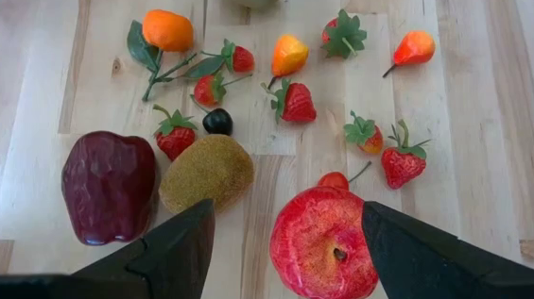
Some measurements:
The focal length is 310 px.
For an arm entering from the left edge of the camera's view, which of the brown kiwi or the large magenta-red fruit seen at 323,246 is first in line? The brown kiwi.
If someone viewed this photo upside down, would the large magenta-red fruit seen at 323,246 look higher than the brown kiwi to them? Yes.
If the brown kiwi and the dark red apple were packed in a box in reverse order from how the photo shows them, which side would the brown kiwi be on, right or left? Left.
To move the dark red apple toward the middle of the image, do I slide it left or right? Right.
